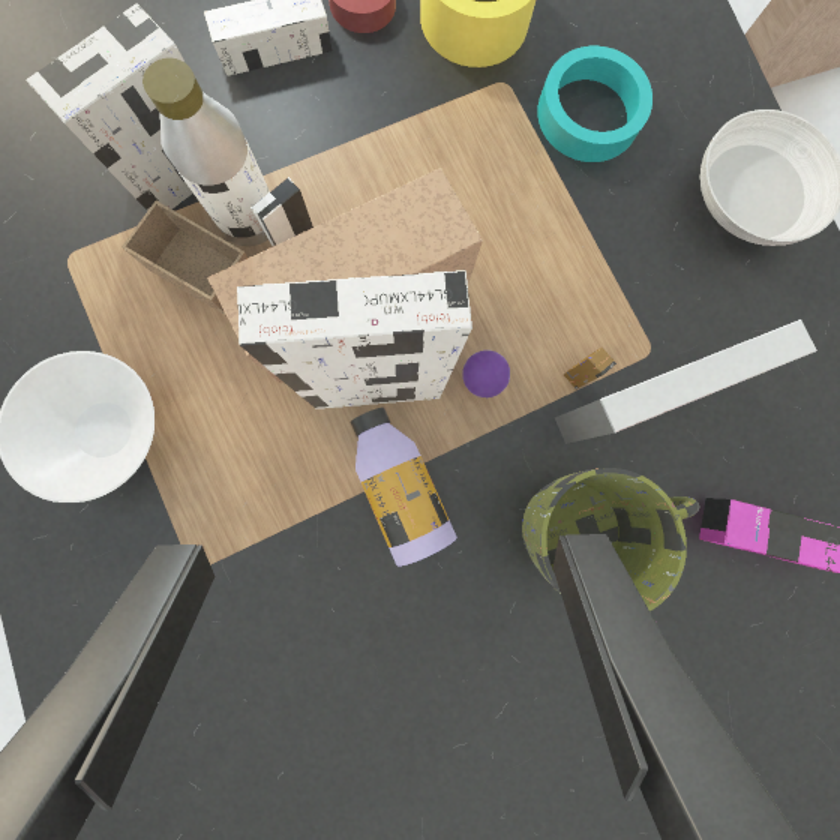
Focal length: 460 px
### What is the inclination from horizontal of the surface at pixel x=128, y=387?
43°

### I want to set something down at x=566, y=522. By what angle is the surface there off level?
0°

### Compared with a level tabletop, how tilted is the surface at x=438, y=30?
90°

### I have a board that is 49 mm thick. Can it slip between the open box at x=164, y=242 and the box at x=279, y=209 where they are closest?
No

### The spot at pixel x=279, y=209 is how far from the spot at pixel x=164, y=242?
122 mm

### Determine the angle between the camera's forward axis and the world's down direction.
8°

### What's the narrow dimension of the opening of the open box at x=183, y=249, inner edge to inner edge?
43 mm

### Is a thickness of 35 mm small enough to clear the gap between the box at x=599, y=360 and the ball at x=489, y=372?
Yes

